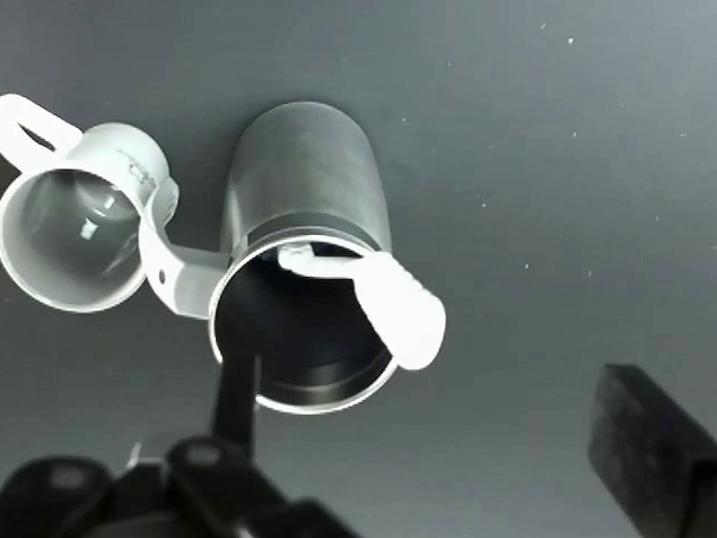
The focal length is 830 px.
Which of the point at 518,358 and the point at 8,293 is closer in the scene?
the point at 8,293

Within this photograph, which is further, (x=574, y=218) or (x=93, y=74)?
(x=574, y=218)

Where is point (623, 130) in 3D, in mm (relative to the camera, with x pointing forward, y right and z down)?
(565, 171, -89)

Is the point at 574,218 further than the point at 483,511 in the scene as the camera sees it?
No

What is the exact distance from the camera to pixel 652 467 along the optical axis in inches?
5.66

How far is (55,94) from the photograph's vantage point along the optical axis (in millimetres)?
523

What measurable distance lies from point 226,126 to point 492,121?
0.569ft

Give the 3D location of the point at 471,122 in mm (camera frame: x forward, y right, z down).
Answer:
(554, 72, -95)

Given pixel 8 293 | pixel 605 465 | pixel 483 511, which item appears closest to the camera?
pixel 605 465

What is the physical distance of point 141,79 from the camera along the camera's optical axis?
1.720 ft

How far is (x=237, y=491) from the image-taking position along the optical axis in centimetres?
11.0

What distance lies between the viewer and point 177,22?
1.683 ft

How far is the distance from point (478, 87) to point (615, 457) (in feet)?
1.36

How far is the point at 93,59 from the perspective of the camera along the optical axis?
20.37 inches

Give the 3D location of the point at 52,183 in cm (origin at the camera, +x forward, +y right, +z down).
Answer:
(46.2, -17.5, -4.9)

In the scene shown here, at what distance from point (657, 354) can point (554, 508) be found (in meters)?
0.15

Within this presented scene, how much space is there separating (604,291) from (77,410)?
40.0 cm

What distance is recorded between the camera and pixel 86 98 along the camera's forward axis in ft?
1.73

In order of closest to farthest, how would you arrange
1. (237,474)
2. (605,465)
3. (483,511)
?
(237,474) < (605,465) < (483,511)

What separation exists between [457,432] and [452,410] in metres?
0.02

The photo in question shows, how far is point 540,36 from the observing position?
53.6 cm

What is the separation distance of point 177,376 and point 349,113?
0.23m

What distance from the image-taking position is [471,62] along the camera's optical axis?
1.768ft
